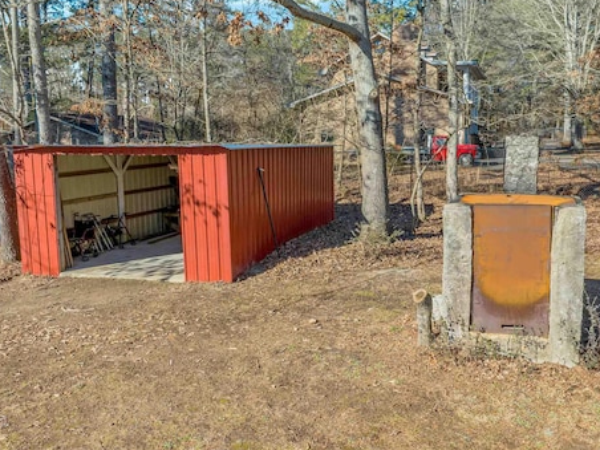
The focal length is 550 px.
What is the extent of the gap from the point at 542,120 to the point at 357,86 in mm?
20382

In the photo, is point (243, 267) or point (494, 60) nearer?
point (243, 267)

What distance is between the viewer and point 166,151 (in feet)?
28.2

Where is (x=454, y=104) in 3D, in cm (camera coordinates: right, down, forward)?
(333, -260, 1150)

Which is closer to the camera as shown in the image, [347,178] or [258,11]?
[258,11]

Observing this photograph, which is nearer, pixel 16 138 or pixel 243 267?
pixel 243 267

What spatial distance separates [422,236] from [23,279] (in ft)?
25.2

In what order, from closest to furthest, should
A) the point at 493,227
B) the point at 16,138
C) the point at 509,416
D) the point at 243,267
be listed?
the point at 509,416
the point at 493,227
the point at 243,267
the point at 16,138

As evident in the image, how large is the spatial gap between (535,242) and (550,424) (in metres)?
1.64

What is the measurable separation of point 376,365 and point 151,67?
12.7m

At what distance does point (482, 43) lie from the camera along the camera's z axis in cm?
3107

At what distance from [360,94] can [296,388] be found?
741 cm

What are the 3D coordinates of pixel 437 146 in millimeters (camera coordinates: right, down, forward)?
(5216, -2974, 20317)

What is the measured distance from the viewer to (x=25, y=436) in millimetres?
4389

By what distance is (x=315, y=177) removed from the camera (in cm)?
1309

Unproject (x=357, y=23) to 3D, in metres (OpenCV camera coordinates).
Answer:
(1.15, -3.99, 10.69)

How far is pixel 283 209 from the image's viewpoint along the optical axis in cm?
1109

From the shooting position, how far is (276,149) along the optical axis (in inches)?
425

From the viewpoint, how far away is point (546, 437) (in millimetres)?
3868

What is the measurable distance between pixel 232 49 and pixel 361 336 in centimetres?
2194

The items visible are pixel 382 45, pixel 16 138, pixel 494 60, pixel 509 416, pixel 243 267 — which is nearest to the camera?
pixel 509 416

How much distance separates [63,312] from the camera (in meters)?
7.66

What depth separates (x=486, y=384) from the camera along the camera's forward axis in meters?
4.67
